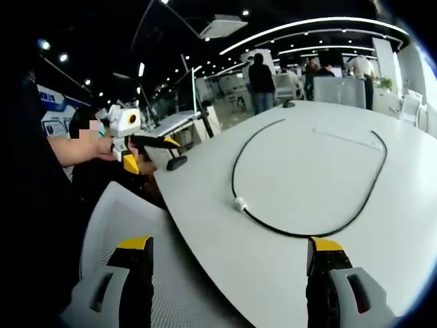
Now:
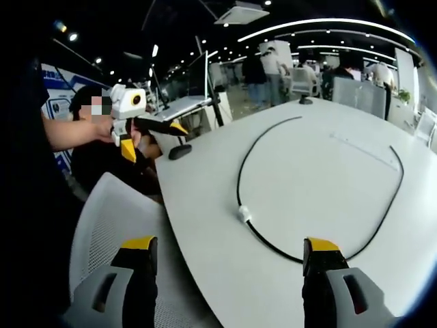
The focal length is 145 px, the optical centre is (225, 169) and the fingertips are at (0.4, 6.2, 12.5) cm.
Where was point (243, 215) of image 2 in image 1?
[239, 204]
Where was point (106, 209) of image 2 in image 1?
[115, 215]
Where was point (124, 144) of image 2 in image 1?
[126, 159]
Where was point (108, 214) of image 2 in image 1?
[117, 220]
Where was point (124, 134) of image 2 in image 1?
[125, 150]
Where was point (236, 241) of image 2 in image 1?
[236, 227]
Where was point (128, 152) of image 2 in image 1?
[131, 165]
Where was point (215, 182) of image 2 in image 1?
[211, 183]
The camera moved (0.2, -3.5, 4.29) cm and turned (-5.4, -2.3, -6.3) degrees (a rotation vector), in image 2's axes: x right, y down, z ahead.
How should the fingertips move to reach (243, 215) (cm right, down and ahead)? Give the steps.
In image 1: (239, 204)
Lens distortion: too large to triangulate
Depth by eye: about 25.6 cm
Right of the camera: about 3.3 cm
Down from the camera: about 8.5 cm
Offset = (right, down, depth) - fingertips = (3.3, 8.5, 25.6) - (0.4, 6.2, 12.5) = (2.9, 2.3, 13.1) cm
Between the fingers? no
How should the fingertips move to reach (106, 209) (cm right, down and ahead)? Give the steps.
In image 1: (115, 215)
Lens distortion: too large to triangulate
Depth by eye: about 21.2 cm
Right of the camera: about -24.0 cm
Down from the camera: about 8.1 cm
Offset = (right, down, depth) - fingertips = (-24.0, 8.1, 21.2) - (0.4, 6.2, 12.5) = (-24.4, 1.9, 8.7) cm
Between the fingers? no
